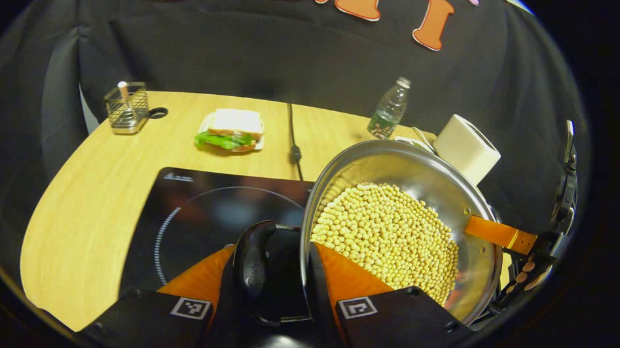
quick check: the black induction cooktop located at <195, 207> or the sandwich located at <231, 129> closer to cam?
The black induction cooktop.

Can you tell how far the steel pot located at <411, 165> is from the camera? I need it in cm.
23.9 centimeters.

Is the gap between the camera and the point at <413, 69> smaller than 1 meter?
Yes.

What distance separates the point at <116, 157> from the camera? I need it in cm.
27.4 centimeters.

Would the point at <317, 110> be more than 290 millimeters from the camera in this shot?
Yes.

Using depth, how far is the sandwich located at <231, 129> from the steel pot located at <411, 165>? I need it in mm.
311 millimeters.

